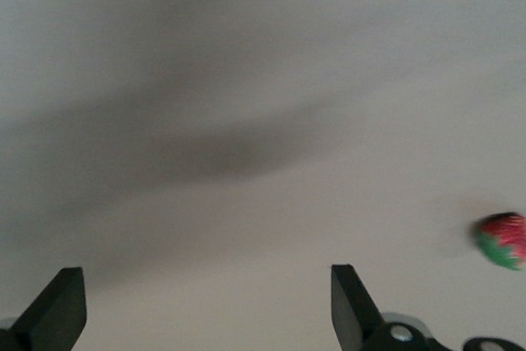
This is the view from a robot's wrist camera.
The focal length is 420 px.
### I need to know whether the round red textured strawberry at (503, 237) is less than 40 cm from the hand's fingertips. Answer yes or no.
Yes.

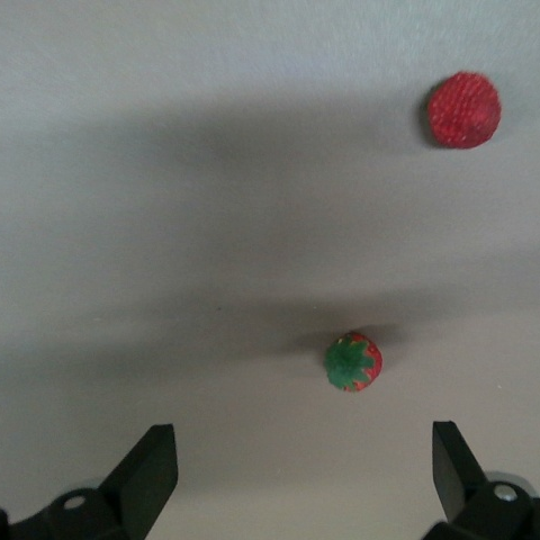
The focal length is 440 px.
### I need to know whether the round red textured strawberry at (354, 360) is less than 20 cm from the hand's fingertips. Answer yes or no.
Yes.

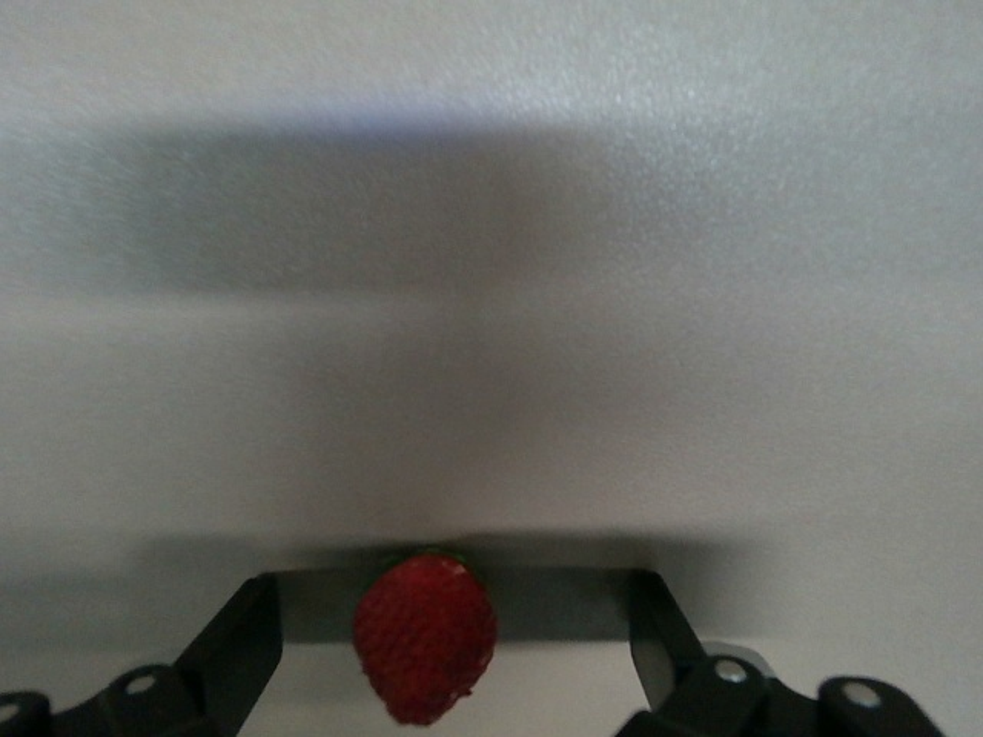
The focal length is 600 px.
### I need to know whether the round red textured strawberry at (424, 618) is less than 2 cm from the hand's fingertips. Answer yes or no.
No.

